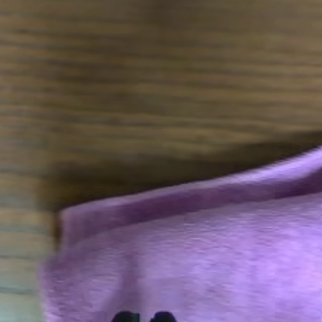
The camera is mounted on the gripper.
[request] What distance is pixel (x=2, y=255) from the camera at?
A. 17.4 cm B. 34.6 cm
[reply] A
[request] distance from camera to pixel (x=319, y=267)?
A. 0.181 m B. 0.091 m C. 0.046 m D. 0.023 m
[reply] A
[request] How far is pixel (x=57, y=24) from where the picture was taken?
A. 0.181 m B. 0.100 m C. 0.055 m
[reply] A
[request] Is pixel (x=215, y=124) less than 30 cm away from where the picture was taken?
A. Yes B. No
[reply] A
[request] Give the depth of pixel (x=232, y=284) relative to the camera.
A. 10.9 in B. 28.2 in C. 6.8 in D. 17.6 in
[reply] C
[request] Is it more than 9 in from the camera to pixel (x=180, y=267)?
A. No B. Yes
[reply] A
